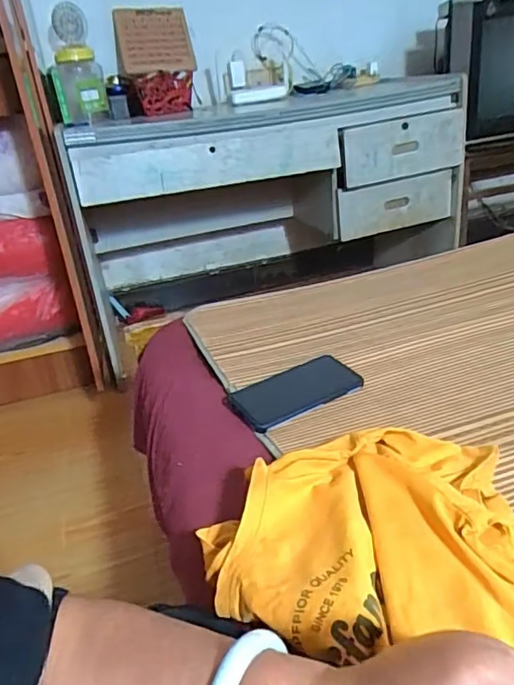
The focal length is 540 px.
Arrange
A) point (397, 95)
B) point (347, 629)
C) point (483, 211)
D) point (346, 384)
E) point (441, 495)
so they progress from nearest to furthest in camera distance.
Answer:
point (347, 629) → point (441, 495) → point (346, 384) → point (397, 95) → point (483, 211)

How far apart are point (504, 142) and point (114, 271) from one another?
55.97 inches

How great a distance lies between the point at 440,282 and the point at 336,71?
1.19 m

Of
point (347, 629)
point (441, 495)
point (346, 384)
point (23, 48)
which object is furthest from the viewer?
point (23, 48)

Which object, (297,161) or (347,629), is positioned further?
(297,161)

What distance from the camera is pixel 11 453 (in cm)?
142.5

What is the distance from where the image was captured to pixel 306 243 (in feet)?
7.05

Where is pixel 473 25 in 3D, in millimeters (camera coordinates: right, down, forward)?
(624, -916, 1568)

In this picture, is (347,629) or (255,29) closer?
(347,629)

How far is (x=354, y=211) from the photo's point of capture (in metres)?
1.64

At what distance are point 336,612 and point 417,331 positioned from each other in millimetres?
515

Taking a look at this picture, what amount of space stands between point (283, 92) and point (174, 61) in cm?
35.7

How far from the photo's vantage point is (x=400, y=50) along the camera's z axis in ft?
6.01

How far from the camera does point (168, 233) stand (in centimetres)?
189.9

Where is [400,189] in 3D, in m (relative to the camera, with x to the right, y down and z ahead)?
(0.419, -0.446, 1.584)

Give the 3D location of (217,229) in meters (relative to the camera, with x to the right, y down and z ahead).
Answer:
(-0.145, -0.418, 2.003)

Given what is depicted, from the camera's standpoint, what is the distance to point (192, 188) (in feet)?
4.98

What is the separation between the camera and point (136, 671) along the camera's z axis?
291 mm

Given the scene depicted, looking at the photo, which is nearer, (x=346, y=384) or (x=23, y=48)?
(x=346, y=384)

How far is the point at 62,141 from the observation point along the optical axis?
1.42m

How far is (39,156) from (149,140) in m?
0.30

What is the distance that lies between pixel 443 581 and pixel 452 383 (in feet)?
1.07

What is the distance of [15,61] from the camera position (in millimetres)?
1325
